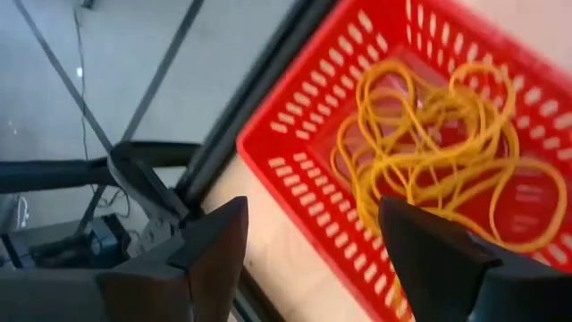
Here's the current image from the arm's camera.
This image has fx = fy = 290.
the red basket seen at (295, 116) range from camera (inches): 6.5
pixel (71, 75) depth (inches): 78.0
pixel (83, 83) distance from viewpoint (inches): 75.0
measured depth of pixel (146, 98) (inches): 61.8
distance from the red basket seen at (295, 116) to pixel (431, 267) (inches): 4.4
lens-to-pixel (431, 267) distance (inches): 3.0
